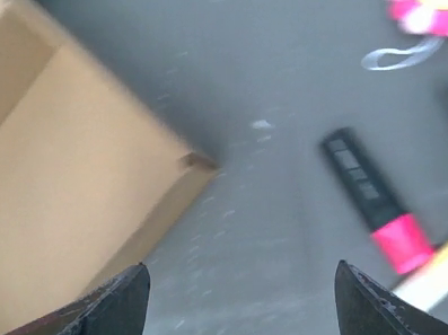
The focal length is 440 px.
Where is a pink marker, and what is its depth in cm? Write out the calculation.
Pixel: (396, 232)
Opposite edges: (330, 134), (418, 266)
Span in the image = √((418 − 330)² + (266 − 134)²) = 159 px
Physical span ≈ 10.6 cm
Depth = focal length × physical span ÷ span in the image = 440 × 10.6 ÷ 159 = 29.3 cm
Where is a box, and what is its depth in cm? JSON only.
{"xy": [38, 181], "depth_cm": 37.1}
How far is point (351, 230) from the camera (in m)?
0.31
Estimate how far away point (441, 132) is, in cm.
29.9
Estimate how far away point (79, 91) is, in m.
0.37
